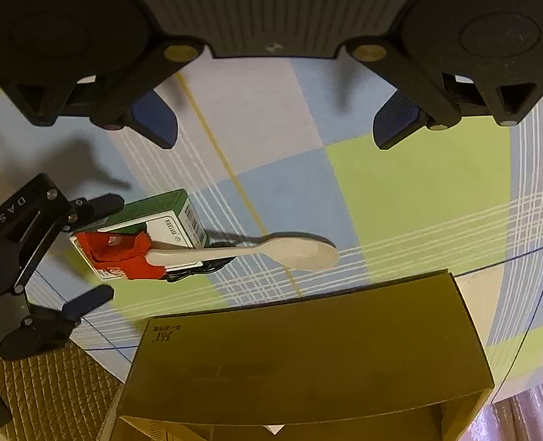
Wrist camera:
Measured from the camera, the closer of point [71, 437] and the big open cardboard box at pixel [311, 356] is the big open cardboard box at pixel [311, 356].
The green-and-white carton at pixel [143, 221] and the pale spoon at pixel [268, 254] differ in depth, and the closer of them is the green-and-white carton.
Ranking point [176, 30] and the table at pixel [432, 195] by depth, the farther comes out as the table at pixel [432, 195].
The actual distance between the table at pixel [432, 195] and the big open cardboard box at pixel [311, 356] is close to 15.9 centimetres.
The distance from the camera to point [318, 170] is 22.4 centimetres.
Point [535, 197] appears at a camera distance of 21.3 centimetres.
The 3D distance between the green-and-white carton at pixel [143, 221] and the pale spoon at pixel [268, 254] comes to 10.3 centimetres.
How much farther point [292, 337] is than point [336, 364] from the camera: 3.5 centimetres.
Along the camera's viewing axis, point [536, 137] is 18.3 centimetres out.
